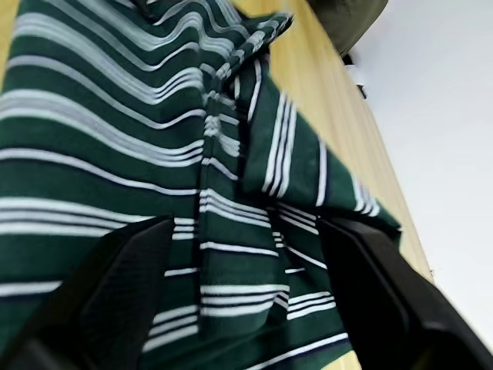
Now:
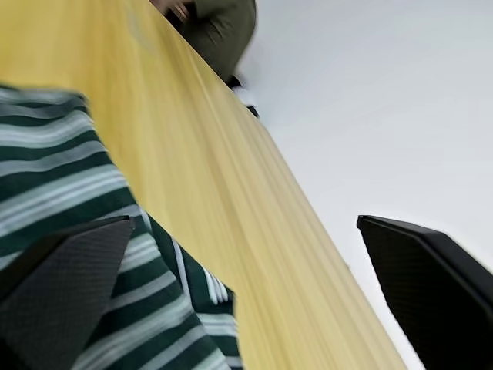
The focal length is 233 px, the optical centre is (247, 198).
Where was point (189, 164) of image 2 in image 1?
[319, 129]
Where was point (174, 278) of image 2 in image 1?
moved
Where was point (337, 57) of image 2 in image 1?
[478, 43]
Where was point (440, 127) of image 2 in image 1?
out of view
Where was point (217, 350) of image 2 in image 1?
moved
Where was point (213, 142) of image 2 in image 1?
[333, 115]
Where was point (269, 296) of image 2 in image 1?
hidden
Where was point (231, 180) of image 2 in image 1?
[344, 152]
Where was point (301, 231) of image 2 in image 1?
hidden
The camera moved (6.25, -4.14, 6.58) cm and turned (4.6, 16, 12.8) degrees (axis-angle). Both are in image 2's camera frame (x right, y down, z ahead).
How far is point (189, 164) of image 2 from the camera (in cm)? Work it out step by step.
Match in image 1: (319, 129)
Lens distortion: small
With the camera's turn undone = (319, 129) rotated by (-4.6, -16, -12.8) degrees = (238, 145)
Parallax in x = 238 - 189 = 49 px
Pixels from centre = 238 - 247 = -9 px
Depth = (focal length * move right - pixels from centre * move ahead) / parallax = (233 * 6.25 - (-9) * 6.58) / 49 = (1456.25 - (-59.22)) / 49 = 1515.47 / 49 = 30.9 cm
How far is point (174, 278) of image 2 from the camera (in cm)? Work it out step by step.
Match in image 1: it moved, so can't triangulate
Estimated depth: about 15.6 cm
